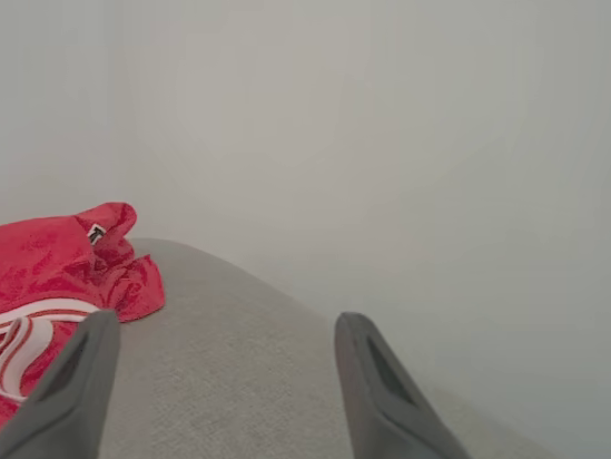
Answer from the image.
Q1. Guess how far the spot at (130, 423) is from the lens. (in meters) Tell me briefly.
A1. Looks like 0.312 meters.

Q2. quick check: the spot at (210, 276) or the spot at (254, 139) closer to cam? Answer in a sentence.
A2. The spot at (210, 276) is in front.

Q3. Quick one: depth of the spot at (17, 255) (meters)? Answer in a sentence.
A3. Its depth is about 0.368 meters.

